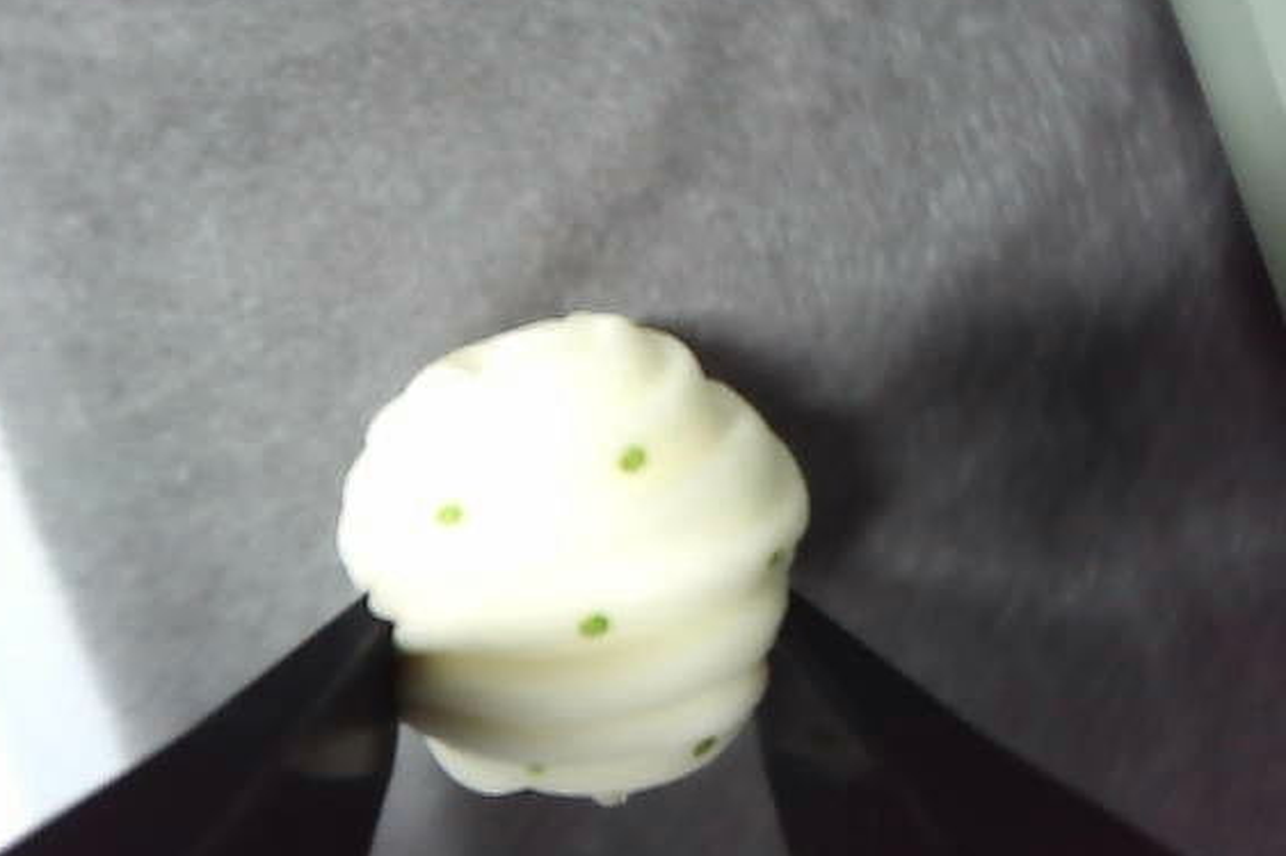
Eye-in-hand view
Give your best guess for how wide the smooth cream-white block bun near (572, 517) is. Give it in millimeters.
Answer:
About 44 millimeters.
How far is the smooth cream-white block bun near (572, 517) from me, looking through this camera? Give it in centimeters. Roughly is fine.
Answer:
About 10 centimeters.
